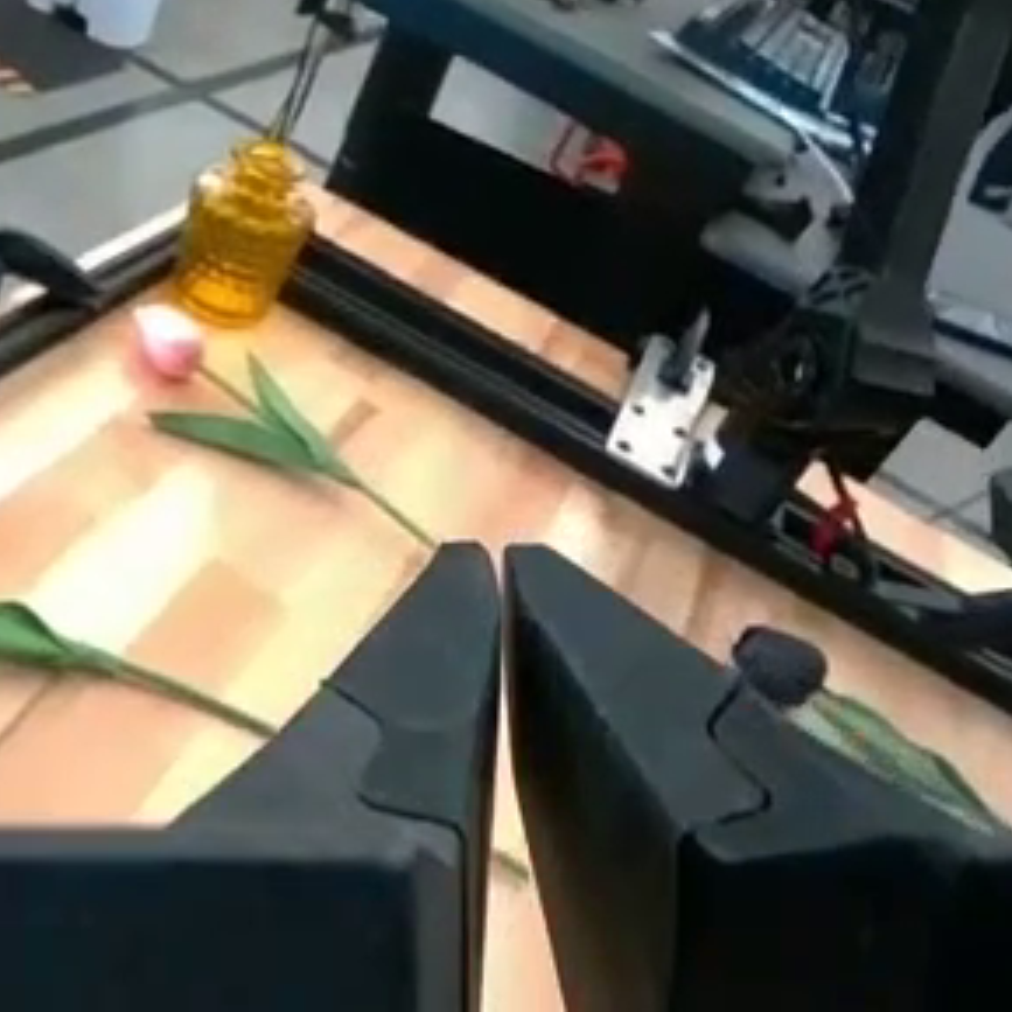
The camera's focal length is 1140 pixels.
At its longest, the yellow vase located at (243,236) measures roughly 113 millimetres.
The width across the yellow vase located at (243,236) works out to 67 millimetres.
The real-world distance between the yellow vase located at (243,236) and the pink tulip located at (166,327) is approximately 86 millimetres.
